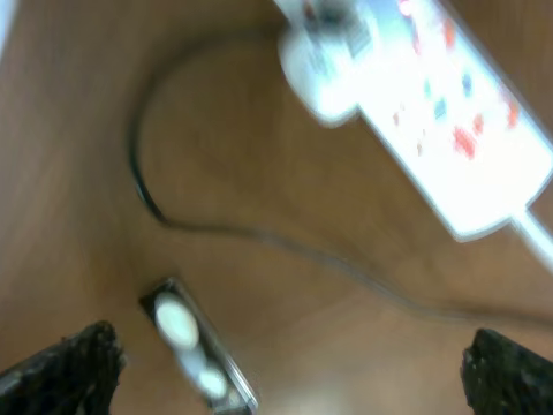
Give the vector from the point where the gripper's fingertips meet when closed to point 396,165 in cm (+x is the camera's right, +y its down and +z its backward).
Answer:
(7.9, -6.4, -16.0)

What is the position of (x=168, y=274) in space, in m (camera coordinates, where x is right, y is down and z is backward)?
(-0.112, 0.070, -0.397)

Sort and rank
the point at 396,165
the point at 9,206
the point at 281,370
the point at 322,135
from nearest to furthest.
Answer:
the point at 396,165 < the point at 322,135 < the point at 281,370 < the point at 9,206

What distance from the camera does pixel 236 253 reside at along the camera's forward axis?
1.130ft

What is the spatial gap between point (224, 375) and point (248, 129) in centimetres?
26.0

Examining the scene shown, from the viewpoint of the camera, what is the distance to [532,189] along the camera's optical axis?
0.662 ft

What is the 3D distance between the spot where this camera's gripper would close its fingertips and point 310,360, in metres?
0.265

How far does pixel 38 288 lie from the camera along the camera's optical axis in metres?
0.533

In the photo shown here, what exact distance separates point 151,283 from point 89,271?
103 millimetres

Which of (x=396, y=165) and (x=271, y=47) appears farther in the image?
(x=271, y=47)

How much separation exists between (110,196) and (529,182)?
379mm

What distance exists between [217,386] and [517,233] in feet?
1.087

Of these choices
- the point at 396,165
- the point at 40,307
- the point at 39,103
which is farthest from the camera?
the point at 40,307

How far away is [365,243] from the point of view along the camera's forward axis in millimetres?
281

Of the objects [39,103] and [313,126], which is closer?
[313,126]

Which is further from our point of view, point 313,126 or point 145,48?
point 145,48

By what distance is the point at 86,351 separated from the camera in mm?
79

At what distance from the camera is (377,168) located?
0.262m

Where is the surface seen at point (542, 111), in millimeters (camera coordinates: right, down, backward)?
(154, -56, -207)

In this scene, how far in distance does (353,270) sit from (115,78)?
27.9 cm

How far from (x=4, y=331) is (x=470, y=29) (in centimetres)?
75.1

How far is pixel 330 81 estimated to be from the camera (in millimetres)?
201

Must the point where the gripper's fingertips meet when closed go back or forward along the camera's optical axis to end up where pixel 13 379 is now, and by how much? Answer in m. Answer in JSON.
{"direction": "back", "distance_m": 0.027}

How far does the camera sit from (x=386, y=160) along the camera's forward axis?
10.12 inches

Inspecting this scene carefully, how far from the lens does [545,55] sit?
200 millimetres

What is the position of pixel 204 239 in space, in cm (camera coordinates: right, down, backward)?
(-6.8, 3.0, -35.9)

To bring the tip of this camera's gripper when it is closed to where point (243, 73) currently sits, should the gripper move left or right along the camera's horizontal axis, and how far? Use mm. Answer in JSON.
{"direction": "left", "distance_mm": 30}
